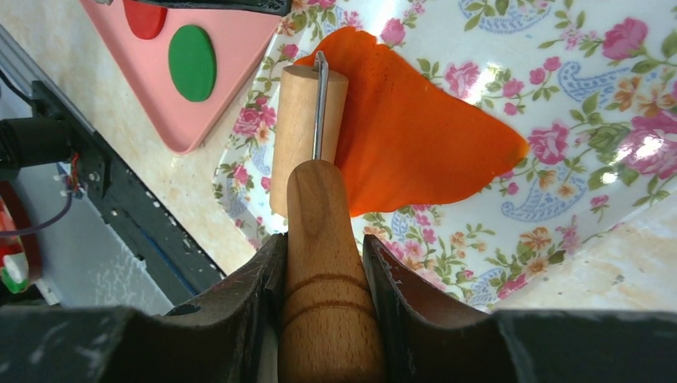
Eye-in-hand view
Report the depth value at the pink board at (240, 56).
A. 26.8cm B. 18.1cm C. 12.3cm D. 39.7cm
A
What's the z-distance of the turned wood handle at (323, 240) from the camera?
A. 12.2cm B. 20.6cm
A
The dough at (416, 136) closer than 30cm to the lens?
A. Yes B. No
A
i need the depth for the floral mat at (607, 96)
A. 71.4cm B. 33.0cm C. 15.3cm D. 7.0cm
C
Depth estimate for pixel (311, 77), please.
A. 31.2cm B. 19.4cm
B
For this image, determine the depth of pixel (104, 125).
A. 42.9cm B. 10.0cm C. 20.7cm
A
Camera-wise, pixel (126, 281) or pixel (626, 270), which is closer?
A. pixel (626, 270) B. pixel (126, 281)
A
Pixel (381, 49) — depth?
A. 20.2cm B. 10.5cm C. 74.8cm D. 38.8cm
A
